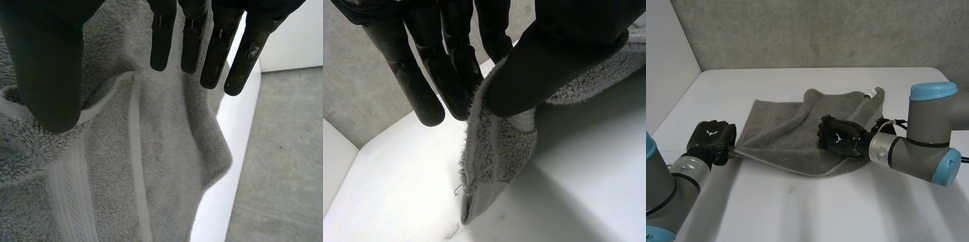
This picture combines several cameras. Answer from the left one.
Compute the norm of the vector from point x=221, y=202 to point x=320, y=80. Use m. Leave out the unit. 0.57
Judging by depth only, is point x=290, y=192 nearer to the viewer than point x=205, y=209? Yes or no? no
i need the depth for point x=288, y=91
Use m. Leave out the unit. 0.73
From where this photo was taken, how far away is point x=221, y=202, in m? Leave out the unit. 0.50
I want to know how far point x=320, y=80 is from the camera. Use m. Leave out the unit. 0.69
